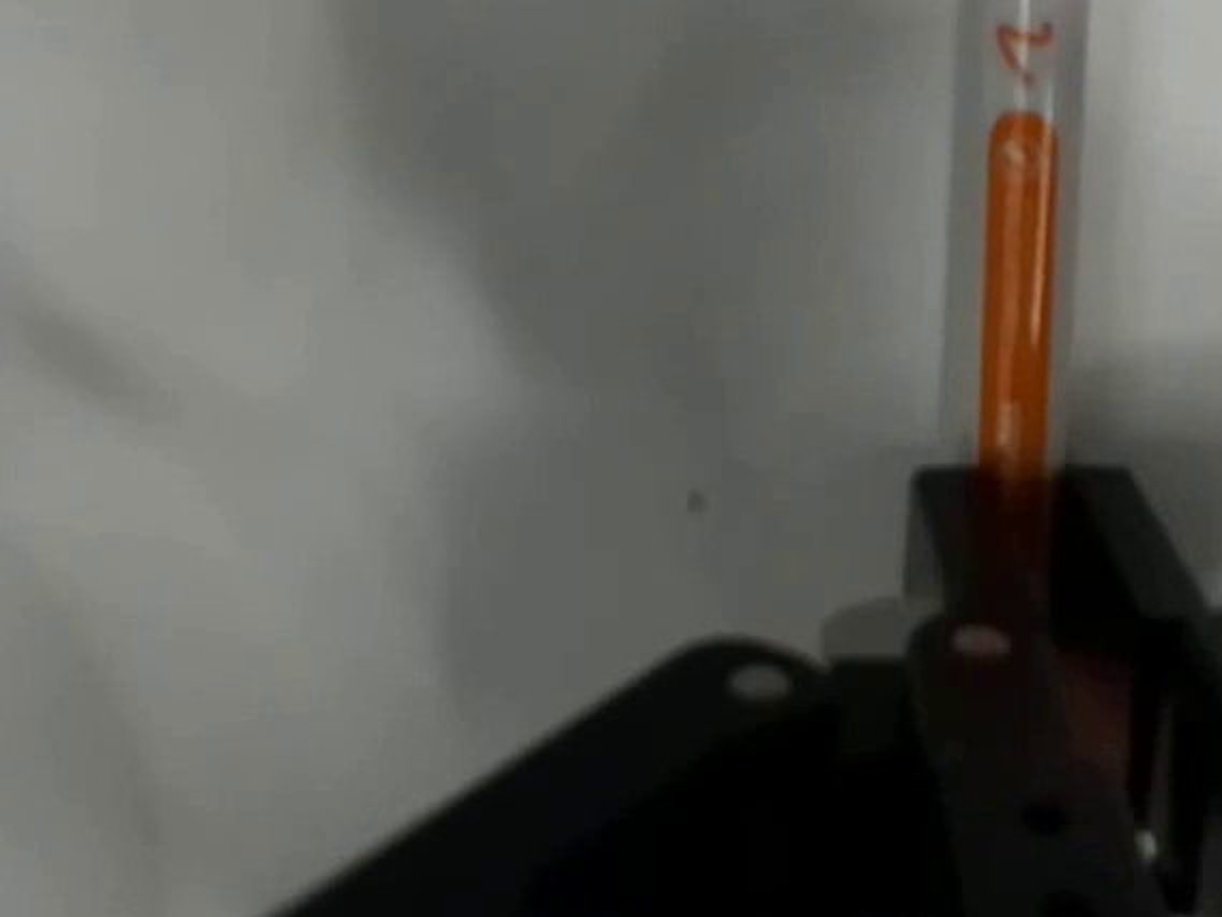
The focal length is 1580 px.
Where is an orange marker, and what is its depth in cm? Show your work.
Pixel: (1023, 26)
Edges: (957, 191), (1073, 198)
Size in pixels = sqrt((1073 - 957)^2 + (198 - 191)^2) = 116 px
Physical size ≈ 1.2 cm
Distance from the camera = focal length * physical size / size in pixels = 1580 * 1.2 / 116 = 16.3 cm
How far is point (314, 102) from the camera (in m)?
0.165
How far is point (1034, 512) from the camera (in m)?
0.165
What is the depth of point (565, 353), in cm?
17.2
